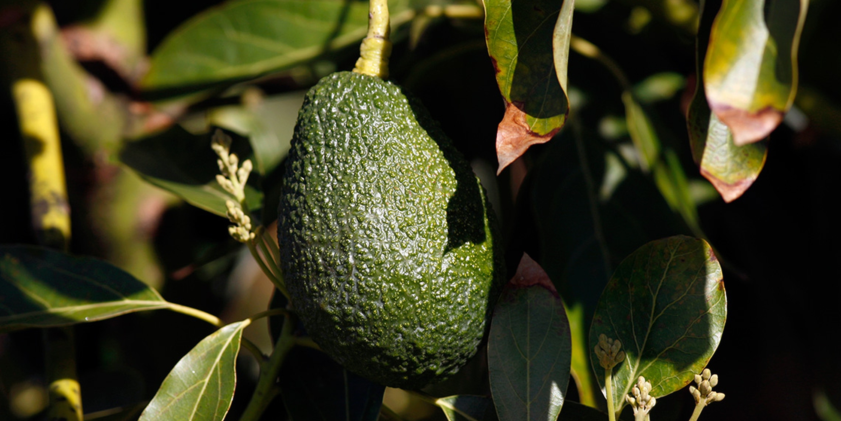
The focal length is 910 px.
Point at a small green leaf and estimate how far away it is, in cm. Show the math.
Location: (662, 315)
Edges: (618, 411), (694, 239)
Size in the image = sqrt((694 - 618)^2 + (411 - 239)^2) = 188 px
Real size ≈ 5.6 cm
Depth = focal length * real size / size in the image = 910 * 5.6 / 188 = 27.1 cm
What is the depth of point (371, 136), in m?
0.277
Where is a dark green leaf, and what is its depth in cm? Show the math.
Location: (587, 229)
Edges: (582, 401), (592, 133)
Size in the image = sqrt((592 - 582)^2 + (401 - 133)^2) = 268 px
Real size ≈ 10.4 cm
Depth = focal length * real size / size in the image = 910 * 10.4 / 268 = 35.3 cm
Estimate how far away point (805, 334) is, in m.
0.464
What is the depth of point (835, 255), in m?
0.455
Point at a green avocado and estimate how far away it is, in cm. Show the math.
Location: (386, 236)
Edges: (340, 74), (426, 382)
Size in the image = sqrt((426 - 340)^2 + (382 - 74)^2) = 320 px
Real size ≈ 9.6 cm
Depth = focal length * real size / size in the image = 910 * 9.6 / 320 = 27.3 cm
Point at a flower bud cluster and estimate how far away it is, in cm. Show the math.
Location: (231, 167)
Edges: (216, 129), (243, 201)
Size in the image = sqrt((243 - 216)^2 + (201 - 129)^2) = 77 px
Real size ≈ 2.6 cm
Depth = focal length * real size / size in the image = 910 * 2.6 / 77 = 30.7 cm
